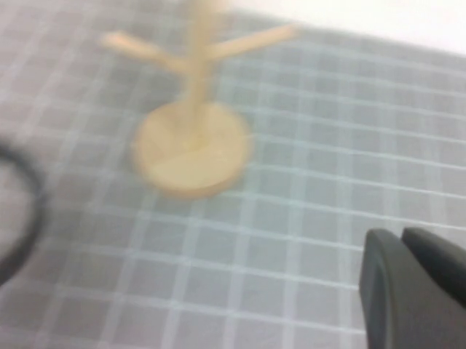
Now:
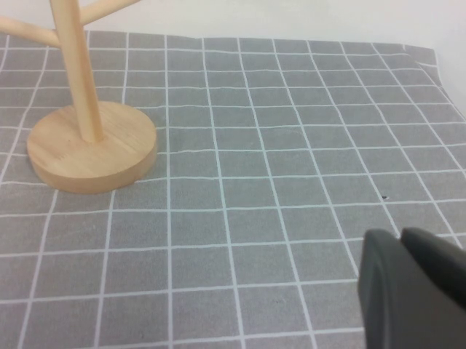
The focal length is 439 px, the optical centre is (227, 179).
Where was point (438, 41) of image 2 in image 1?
out of view
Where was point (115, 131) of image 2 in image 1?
[215, 143]
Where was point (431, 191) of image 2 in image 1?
out of view
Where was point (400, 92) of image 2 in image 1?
out of view
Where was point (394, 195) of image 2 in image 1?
hidden
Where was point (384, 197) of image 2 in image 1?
hidden
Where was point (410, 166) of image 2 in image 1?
out of view
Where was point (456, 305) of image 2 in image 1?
on the gripper
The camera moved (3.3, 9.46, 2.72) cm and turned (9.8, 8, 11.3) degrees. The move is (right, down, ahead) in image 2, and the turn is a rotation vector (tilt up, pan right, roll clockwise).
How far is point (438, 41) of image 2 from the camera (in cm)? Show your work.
Match in image 1: out of view, so can't triangulate
Depth by eye ≈ 64.7 cm
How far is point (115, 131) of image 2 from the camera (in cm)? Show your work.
Match in image 1: (215, 143)
Lens distortion: small
With the camera's turn undone = (215, 143) rotated by (-9.8, -8, -11.3) degrees = (154, 227)
Disparity in y = 227 - 131 = 96 px
Pixels from centre = 227 - 179 = 48 px
Depth = (focal length × move down - pixels from centre × move ahead) / disparity = (439 × 9.46 - 48 × 2.72) / 96 = (4152.94 - 130.56) / 96 = 4022.38 / 96 = 41.9 cm
